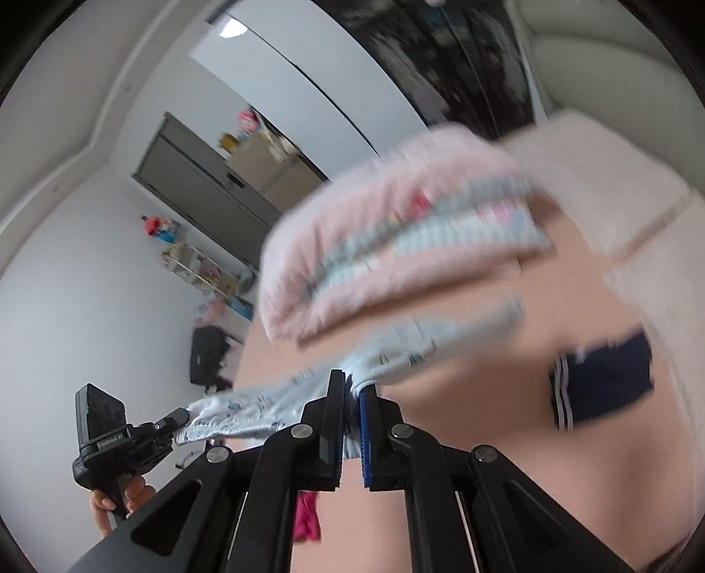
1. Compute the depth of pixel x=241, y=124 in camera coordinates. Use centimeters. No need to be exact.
157 cm, roughly.
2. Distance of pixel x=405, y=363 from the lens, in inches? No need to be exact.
Pixel x=405, y=363 sits about 5 in away.
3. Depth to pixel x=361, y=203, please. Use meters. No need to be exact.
0.66 m from the camera.
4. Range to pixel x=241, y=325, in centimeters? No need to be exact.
Around 233 cm.
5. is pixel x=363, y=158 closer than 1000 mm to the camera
no
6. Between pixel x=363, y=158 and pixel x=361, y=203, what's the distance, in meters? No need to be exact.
Just about 1.27 m.
